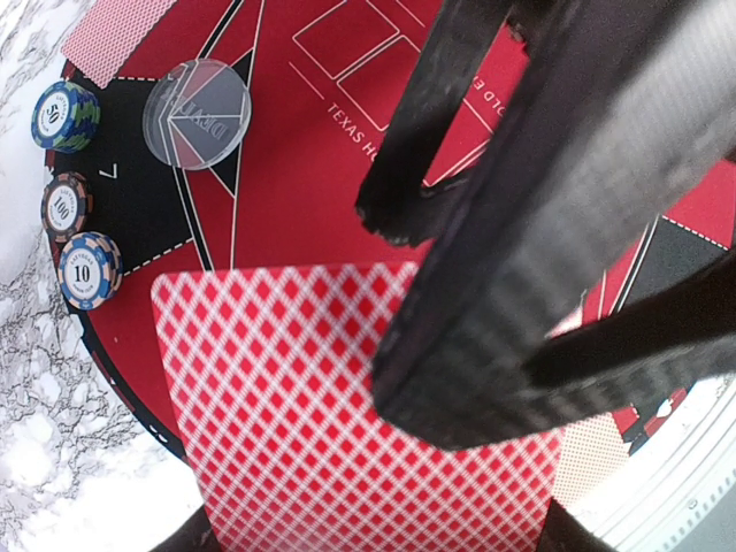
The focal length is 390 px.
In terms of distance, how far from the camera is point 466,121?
0.599ft

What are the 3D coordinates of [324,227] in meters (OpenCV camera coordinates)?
(-0.025, -0.028, 0.188)

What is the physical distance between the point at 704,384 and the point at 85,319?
42.4 centimetres

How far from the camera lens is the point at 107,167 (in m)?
0.180

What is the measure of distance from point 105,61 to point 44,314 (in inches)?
6.55

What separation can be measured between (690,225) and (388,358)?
0.845 feet

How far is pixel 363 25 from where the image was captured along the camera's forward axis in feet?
0.572

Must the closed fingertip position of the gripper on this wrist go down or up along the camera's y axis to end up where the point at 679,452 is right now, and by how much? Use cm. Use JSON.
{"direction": "down", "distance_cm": 7.8}

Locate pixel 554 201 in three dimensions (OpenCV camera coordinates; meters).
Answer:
(0.012, -0.006, 0.024)

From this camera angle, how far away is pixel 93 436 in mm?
204

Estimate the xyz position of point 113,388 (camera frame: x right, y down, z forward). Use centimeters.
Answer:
(-16.2, 6.5, 19.7)

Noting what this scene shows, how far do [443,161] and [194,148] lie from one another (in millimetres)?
126

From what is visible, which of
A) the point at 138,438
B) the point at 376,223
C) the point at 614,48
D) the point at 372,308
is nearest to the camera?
the point at 614,48

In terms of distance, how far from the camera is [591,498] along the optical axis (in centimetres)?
21.8

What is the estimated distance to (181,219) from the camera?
0.186 meters

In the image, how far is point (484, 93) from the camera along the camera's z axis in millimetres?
181

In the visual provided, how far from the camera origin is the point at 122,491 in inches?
8.29

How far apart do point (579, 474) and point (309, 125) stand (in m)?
0.267

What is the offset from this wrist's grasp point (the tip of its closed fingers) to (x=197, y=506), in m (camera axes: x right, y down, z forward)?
(-0.120, 0.095, 0.119)

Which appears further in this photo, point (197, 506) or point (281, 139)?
point (197, 506)

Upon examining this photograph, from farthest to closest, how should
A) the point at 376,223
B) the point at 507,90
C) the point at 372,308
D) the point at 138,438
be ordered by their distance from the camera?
1. the point at 138,438
2. the point at 507,90
3. the point at 376,223
4. the point at 372,308

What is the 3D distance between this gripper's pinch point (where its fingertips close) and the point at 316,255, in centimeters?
12.2

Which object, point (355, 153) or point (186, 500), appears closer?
point (355, 153)

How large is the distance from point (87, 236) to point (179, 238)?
5.5 centimetres

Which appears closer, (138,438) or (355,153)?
(355,153)

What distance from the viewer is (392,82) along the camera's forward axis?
17.9 cm

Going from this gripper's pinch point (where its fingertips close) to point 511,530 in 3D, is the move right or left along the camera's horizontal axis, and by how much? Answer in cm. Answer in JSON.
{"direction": "right", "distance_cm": 2.4}
